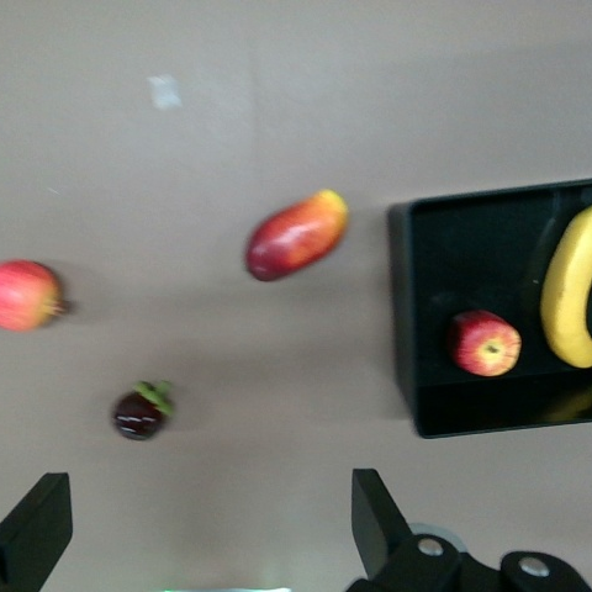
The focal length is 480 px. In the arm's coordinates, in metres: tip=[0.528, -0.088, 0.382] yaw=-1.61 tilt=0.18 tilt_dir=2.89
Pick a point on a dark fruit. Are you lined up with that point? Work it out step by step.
Dark fruit: pixel (141, 412)
Where the gripper would land: (246, 273)
Error right in the image: about -0.122 m
Error up in the image: about -0.154 m
Image right, in the arm's axes = (cos(yaw), sin(yaw)) = (cos(-1.61), sin(-1.61)) = (-0.039, -0.999)
Image up, in the arm's axes = (-sin(yaw), cos(yaw)) = (0.999, -0.039)
Move = error right * image right + error up * image up = -0.122 * (-0.039, -0.999) + (-0.154) * (0.999, -0.039) = (-0.149, 0.128) m
New position = tip + move = (0.528, -0.088) + (-0.149, 0.128) = (0.379, 0.040) m
Distance to move = sqrt((-0.149)^2 + 0.128^2) = 0.196 m
Lined up (within 0.02 m)? 0.196 >= 0.02, so no
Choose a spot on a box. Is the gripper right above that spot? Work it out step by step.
Box: pixel (403, 321)
Where the gripper would land: (246, 273)
Error right in the image: about 0.164 m
Error up in the image: about -0.050 m
Image right, in the arm's axes = (cos(yaw), sin(yaw)) = (cos(-1.61), sin(-1.61)) = (-0.039, -0.999)
Image up, in the arm's axes = (-sin(yaw), cos(yaw)) = (0.999, -0.039)
Move = error right * image right + error up * image up = 0.164 * (-0.039, -0.999) + (-0.050) * (0.999, -0.039) = (-0.056, -0.162) m
New position = tip + move = (0.528, -0.088) + (-0.056, -0.162) = (0.472, -0.250) m
Distance to move = sqrt((-0.056)^2 + (-0.162)^2) = 0.171 m
Lined up (within 0.02 m)? 0.171 >= 0.02, so no
